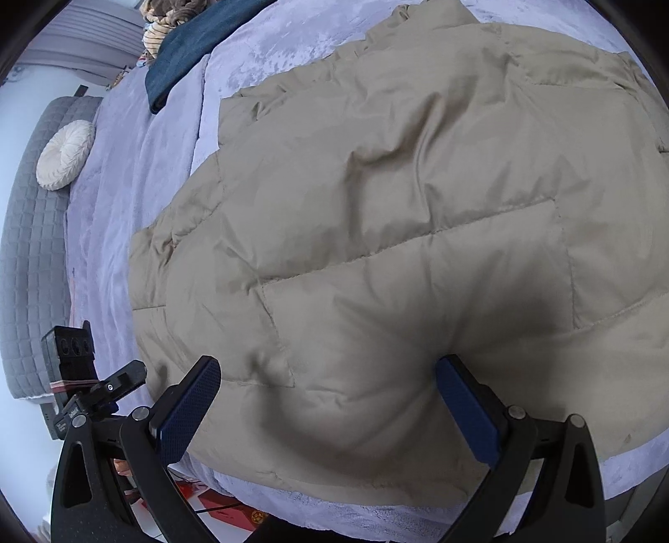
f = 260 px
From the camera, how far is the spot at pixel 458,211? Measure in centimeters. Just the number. 7.9
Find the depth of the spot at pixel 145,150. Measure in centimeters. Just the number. 34.3
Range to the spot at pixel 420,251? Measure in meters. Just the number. 0.087
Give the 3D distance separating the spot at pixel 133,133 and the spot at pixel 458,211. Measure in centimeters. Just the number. 69.0
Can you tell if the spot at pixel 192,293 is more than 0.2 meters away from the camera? No
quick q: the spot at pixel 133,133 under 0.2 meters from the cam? No
